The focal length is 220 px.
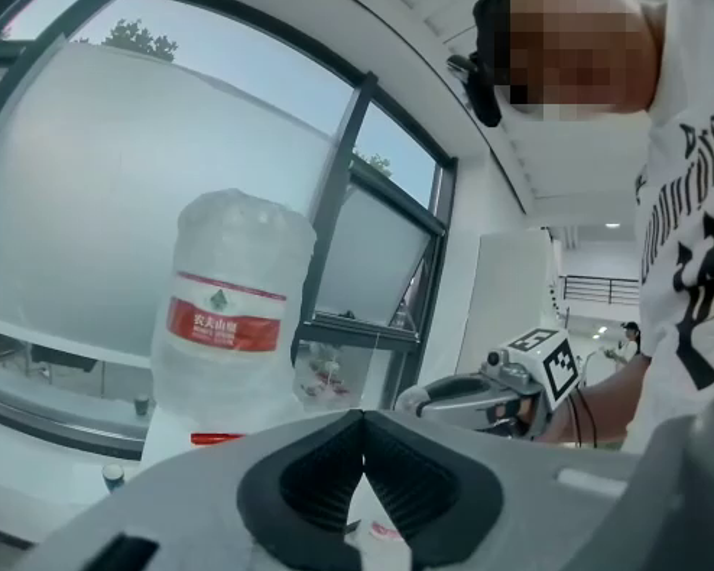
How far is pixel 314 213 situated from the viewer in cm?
94.9

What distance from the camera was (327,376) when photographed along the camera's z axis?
1344 mm

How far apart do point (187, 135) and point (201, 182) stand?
0.744ft

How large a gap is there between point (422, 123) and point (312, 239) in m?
1.576

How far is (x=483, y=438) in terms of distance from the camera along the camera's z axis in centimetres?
6.0

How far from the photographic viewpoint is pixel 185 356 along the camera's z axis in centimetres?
28.1

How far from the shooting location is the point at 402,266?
4.904ft

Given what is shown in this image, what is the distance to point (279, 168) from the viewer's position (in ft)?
2.963

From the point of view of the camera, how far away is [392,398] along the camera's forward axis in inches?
57.29

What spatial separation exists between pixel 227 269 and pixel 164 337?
16.9 centimetres

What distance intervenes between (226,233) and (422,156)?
173.0 cm

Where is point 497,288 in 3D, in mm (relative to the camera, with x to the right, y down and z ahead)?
(828, 6, 1153)

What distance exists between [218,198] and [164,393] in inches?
13.80

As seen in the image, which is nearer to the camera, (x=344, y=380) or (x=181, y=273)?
(x=181, y=273)

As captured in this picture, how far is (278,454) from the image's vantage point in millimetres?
57

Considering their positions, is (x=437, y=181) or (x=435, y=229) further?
(x=437, y=181)

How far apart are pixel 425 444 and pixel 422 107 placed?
6.020 ft

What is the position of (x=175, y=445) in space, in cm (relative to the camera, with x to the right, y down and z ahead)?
(-33.7, 28.6, 27.0)

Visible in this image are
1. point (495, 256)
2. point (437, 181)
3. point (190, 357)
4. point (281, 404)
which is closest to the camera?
point (190, 357)

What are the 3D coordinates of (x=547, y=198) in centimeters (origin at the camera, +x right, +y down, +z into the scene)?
(218.3, -105.1, 197.9)

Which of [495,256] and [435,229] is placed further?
[435,229]

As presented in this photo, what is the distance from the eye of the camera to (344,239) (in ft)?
3.884

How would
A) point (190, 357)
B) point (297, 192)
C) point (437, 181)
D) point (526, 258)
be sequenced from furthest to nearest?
point (437, 181), point (526, 258), point (297, 192), point (190, 357)
